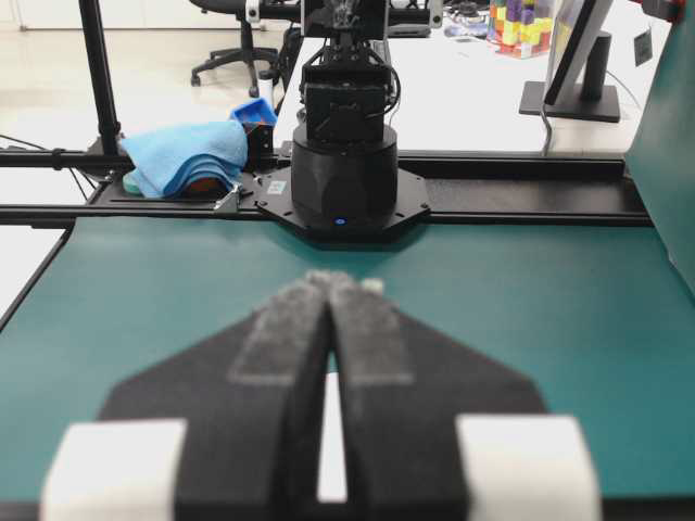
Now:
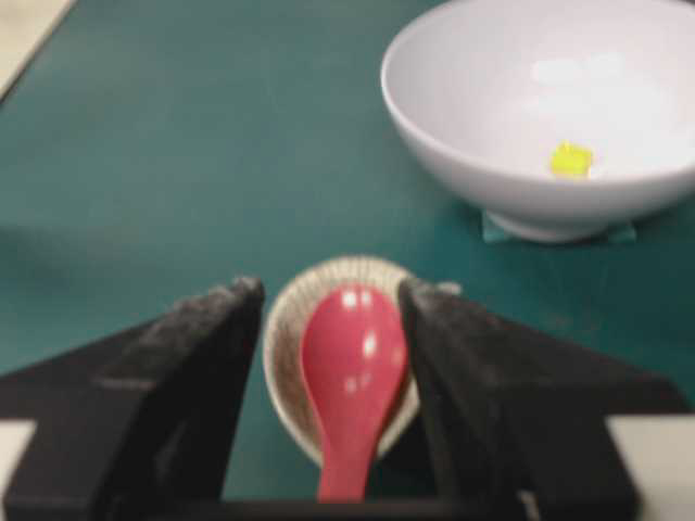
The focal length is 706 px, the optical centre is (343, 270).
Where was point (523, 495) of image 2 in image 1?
on the gripper
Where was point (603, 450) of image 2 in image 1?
on the gripper
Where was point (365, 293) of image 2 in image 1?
out of view
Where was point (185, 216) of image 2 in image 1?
out of view
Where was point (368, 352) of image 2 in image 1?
out of view
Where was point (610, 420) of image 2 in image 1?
on the gripper
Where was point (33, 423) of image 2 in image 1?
on the gripper
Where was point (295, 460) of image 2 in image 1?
out of view
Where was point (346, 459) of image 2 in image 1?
out of view
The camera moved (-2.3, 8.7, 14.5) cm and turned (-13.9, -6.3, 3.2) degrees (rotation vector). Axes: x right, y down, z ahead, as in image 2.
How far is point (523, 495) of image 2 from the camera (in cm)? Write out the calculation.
In image 1: it moves with the camera, so can't triangulate
Depth ~ 7.8 cm
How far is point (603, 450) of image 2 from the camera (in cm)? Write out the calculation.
In image 1: it moves with the camera, so can't triangulate
Depth ~ 7.7 cm
